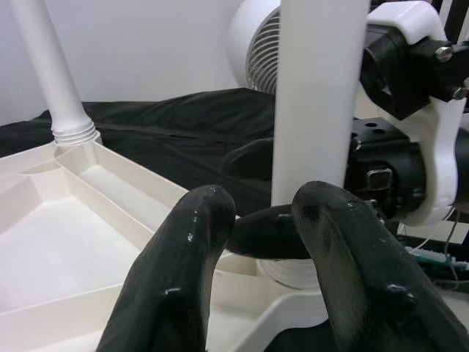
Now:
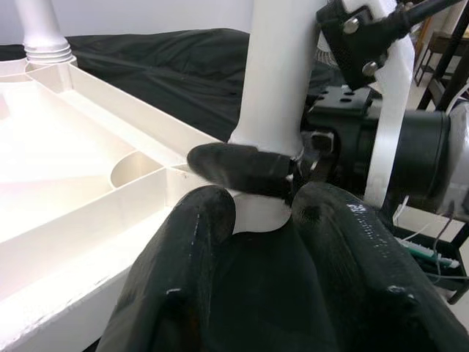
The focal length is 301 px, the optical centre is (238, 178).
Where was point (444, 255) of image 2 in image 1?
[458, 259]
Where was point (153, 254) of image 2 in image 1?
on the gripper
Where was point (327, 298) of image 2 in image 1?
on the gripper
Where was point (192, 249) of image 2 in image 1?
on the gripper
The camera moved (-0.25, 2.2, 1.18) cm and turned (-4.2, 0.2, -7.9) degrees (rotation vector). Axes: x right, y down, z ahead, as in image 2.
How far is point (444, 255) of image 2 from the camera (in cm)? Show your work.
Match in image 1: (458, 259)
Lens distortion: small
Corrected for the turn = (458, 259) rotated by (4.2, -0.2, 7.9) degrees = (441, 264)
Shift in y = 264 − 255 = 9 px, too small to triangulate
Estimated depth ≈ 90.7 cm
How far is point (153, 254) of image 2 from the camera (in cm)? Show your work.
Match in image 1: it moves with the camera, so can't triangulate
Estimated depth ≈ 6.2 cm
